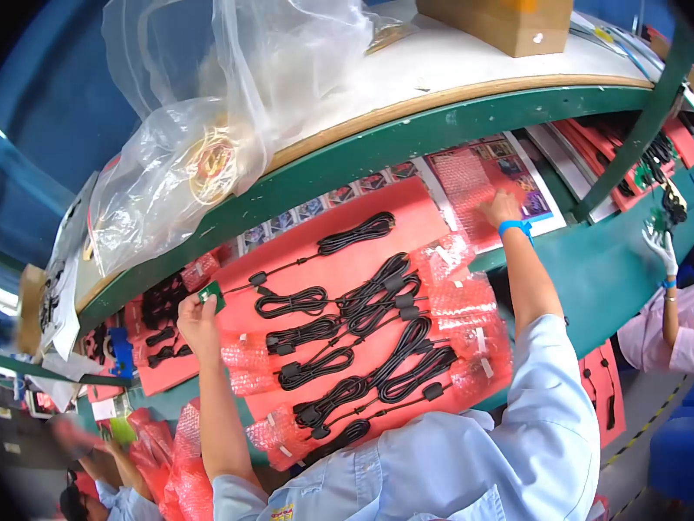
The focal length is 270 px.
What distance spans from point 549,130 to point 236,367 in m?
1.082

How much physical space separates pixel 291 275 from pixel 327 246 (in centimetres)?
8.8

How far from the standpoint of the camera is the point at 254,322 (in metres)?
0.493

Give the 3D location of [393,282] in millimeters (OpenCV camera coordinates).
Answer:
(72, 34, 409)

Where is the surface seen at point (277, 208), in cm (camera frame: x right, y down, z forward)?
(-6.5, -4.8, 23.8)

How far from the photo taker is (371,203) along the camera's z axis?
1.604 ft

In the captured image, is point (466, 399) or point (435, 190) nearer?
point (466, 399)

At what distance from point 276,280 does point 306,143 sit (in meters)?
0.352

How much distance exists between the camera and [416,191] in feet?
1.589

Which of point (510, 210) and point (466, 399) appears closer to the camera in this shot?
point (466, 399)

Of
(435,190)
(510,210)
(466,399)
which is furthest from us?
(435,190)

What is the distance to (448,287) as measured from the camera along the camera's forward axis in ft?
1.378

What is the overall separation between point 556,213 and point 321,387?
2.251 feet

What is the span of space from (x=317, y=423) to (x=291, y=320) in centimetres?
19.4

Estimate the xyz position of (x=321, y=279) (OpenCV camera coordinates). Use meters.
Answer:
(-0.045, 0.034, 0.477)

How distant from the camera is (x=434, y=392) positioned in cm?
37.3

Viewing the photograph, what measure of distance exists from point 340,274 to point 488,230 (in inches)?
14.70

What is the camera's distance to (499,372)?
1.217 feet

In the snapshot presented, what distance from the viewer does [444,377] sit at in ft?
1.271

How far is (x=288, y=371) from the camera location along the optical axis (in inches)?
16.67

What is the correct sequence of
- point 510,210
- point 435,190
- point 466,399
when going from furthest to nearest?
point 435,190, point 510,210, point 466,399

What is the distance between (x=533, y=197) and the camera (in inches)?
21.98
